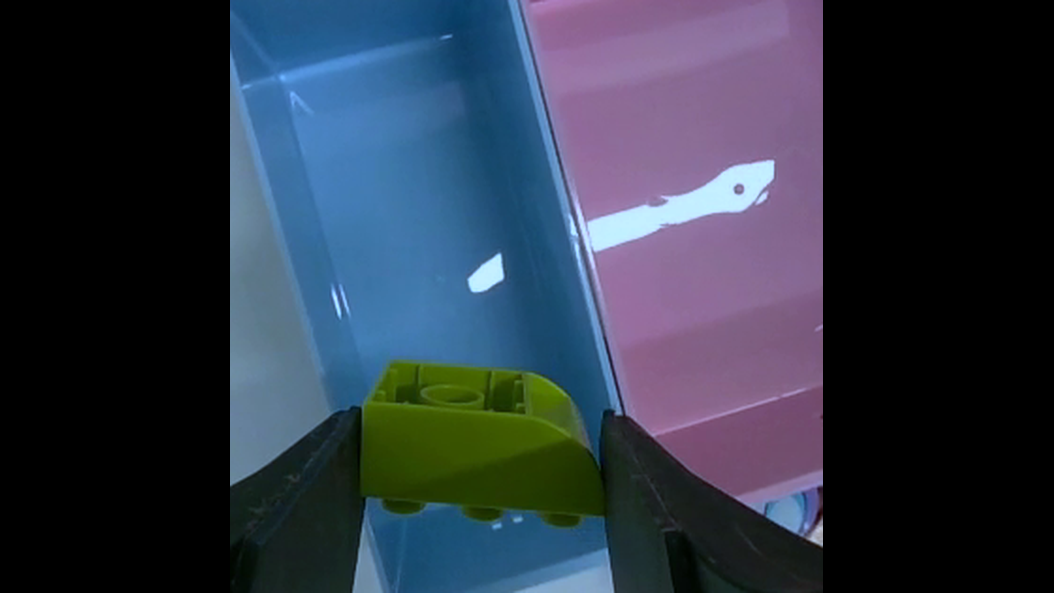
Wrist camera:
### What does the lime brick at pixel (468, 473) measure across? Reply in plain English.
The lime brick at pixel (468, 473) is approximately 42 millimetres in width.

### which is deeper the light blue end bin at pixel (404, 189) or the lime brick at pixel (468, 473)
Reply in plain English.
Comparing how far the light blue end bin at pixel (404, 189) and the lime brick at pixel (468, 473) are from the camera, the farther is the light blue end bin.

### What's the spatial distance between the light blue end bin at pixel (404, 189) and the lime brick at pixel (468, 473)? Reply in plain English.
Measured point to point, the light blue end bin at pixel (404, 189) and the lime brick at pixel (468, 473) are 141 millimetres apart.

